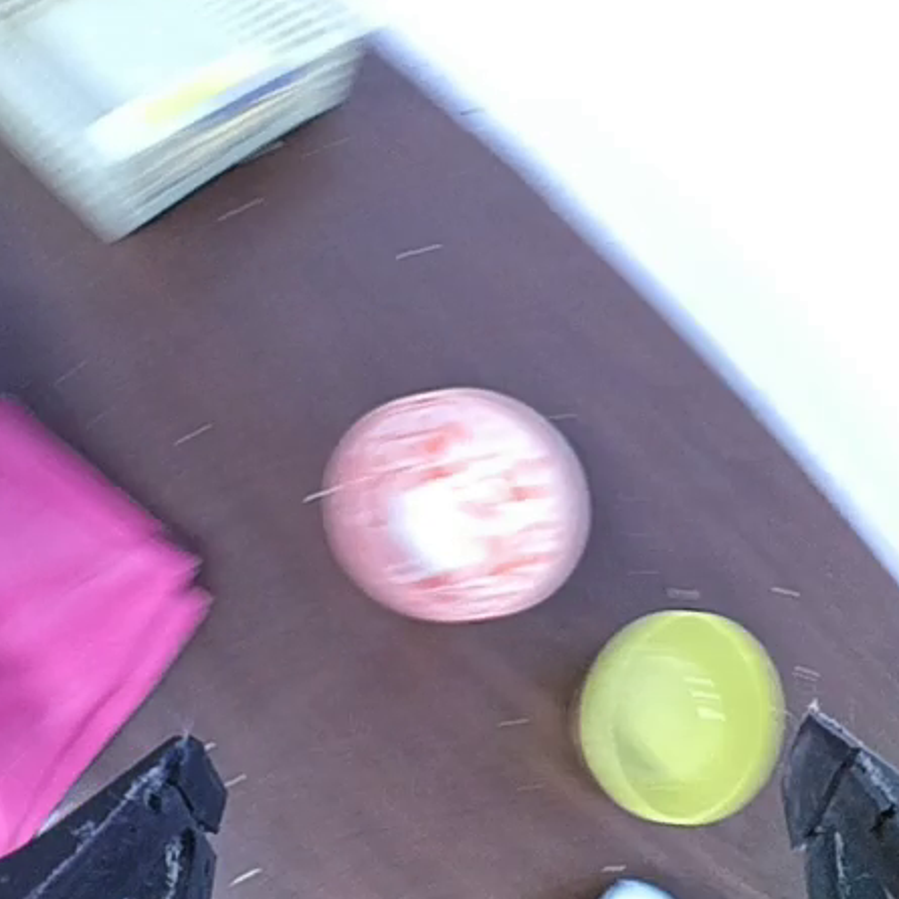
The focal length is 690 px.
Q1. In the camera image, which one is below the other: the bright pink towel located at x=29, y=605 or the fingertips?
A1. In the camera image, the fingertips are below the bright pink towel located at x=29, y=605.

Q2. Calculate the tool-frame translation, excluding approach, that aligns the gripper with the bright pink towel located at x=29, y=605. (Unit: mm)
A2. Go 233 millimeters left and 109 millimeters down.

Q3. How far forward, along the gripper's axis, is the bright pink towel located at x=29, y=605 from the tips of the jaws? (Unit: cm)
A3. About 15 centimeters.

